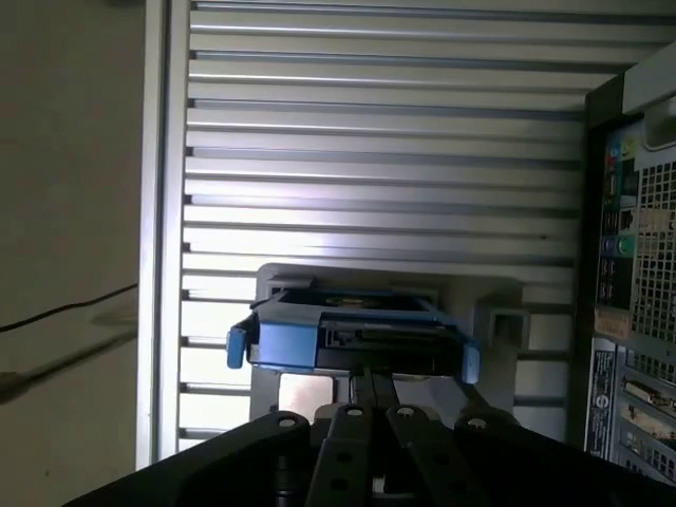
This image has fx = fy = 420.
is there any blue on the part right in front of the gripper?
Yes, it has blue sections.

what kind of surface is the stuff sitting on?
It's sitting on a silvery metal surface with parallel slots.

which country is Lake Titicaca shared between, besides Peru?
Lake Titicaca is shared with Bolivia.

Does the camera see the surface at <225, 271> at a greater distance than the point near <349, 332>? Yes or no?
Yes

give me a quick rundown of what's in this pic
A black gripper is over a blue and black part on a grey piece, on a slotted metal surface with a computer case at the right edge.

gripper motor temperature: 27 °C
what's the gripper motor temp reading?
27 °C

